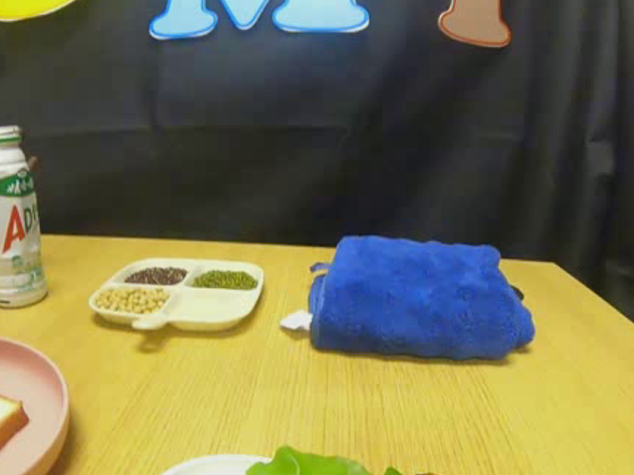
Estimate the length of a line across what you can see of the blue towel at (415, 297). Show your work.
True size ≈ 18.5 cm
Endpoints: (311, 290), (521, 305)
Apparent size = √((521 − 311)² + (305 − 290)²) = 211 px
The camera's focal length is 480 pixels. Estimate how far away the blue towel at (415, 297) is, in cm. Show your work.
Distance = focal length × true size ÷ apparent size = 480 × 18.5 ÷ 211 = 42.1 cm
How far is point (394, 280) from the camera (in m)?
0.41
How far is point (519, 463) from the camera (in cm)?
25.8
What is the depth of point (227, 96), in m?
0.73
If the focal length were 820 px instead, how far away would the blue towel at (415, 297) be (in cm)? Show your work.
Distance = focal length × true size ÷ apparent size = 820 × 18.5 ÷ 211 = 71.9 cm
